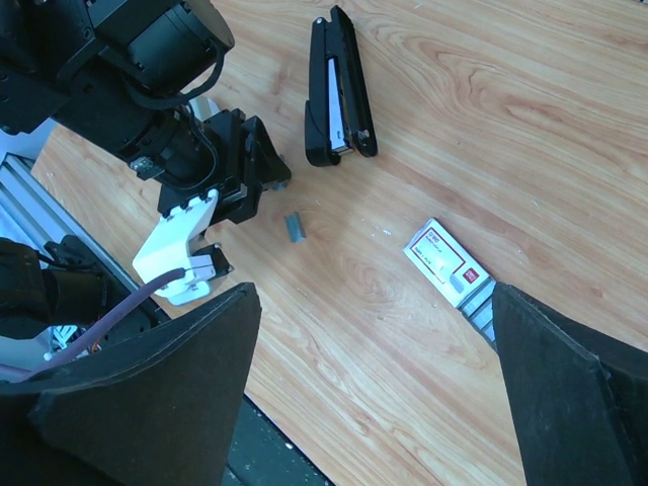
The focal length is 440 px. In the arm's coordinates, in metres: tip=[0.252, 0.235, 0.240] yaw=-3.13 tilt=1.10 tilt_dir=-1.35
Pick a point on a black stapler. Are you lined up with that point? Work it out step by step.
Black stapler: pixel (339, 124)
Where the gripper would land if it went straight down: (471, 308)
Gap right in the image: about -0.110 m
Gap up in the image: about 0.168 m
Image right, in the arm's axes = (cos(yaw), sin(yaw)) = (cos(-3.13), sin(-3.13)) = (-1.000, -0.012)
Image up, in the arm's axes = (-sin(yaw), cos(yaw)) = (0.012, -1.000)
Move = gap right * image right + gap up * image up = -0.110 * (-1.000, -0.012) + 0.168 * (0.012, -1.000) = (0.112, -0.167) m
New position = tip + move = (0.252, 0.235) + (0.112, -0.167) = (0.364, 0.068) m
Length of the move = sqrt(0.112^2 + (-0.167)^2) = 0.201 m
Lined up (within 0.02 m)? 0.201 >= 0.02, so no
